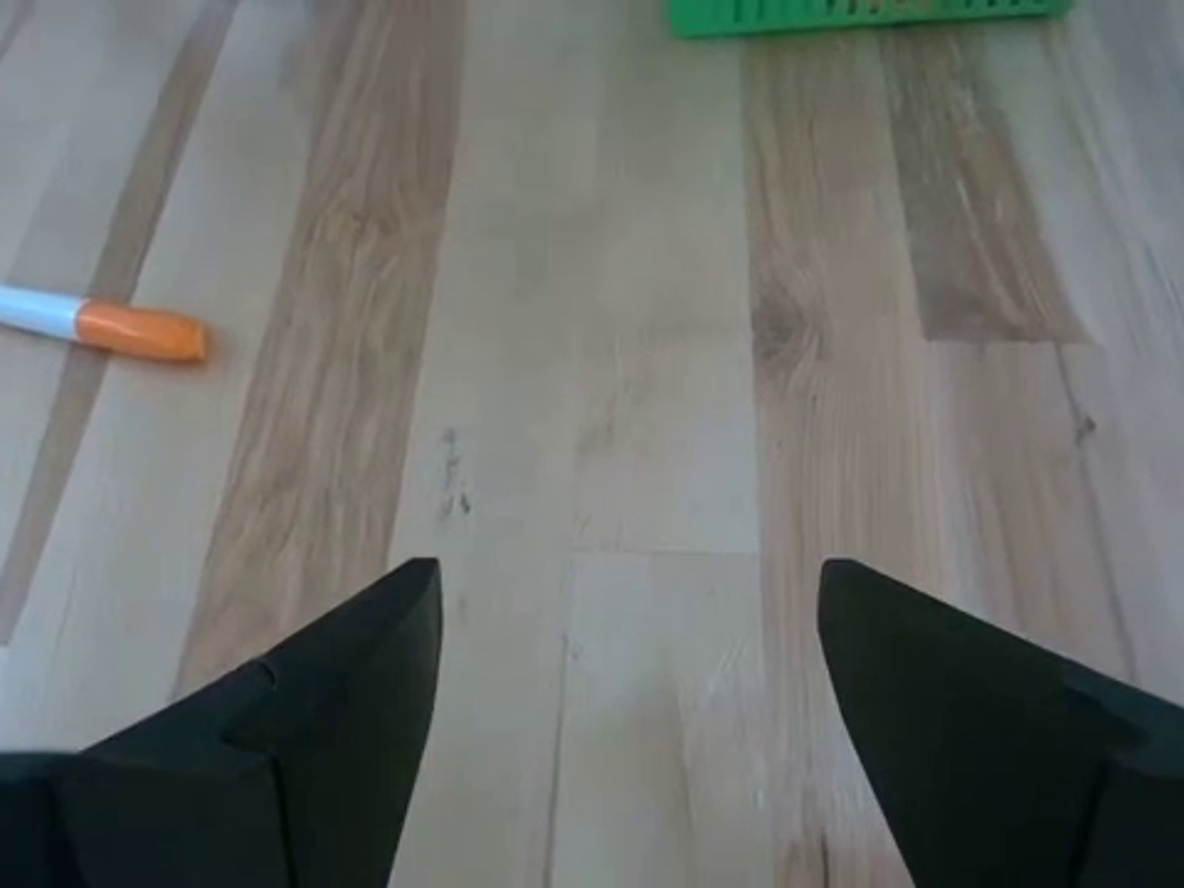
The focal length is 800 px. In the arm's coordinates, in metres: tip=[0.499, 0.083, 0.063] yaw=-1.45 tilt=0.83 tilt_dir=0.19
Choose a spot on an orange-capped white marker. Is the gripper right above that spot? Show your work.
Orange-capped white marker: pixel (154, 334)
Going straight down, the gripper lands at: (627, 684)
Error right in the image ≈ -0.124 m
Error up in the image ≈ 0.091 m
Image right, in the arm's axes = (cos(yaw), sin(yaw)) = (cos(-1.45), sin(-1.45)) = (0.121, -0.993)
Image up, in the arm's axes = (-sin(yaw), cos(yaw)) = (0.993, 0.121)
Move = error right × image right + error up × image up = -0.124 × (0.121, -0.993) + 0.091 × (0.993, 0.121) = (0.075, 0.134) m
New position = tip + move = (0.499, 0.083) + (0.075, 0.134) = (0.574, 0.217) m
Distance to move = √(0.075² + 0.134²) = 0.154 m
Lined up (within 0.02 m)? 0.154 ≥ 0.02, so no
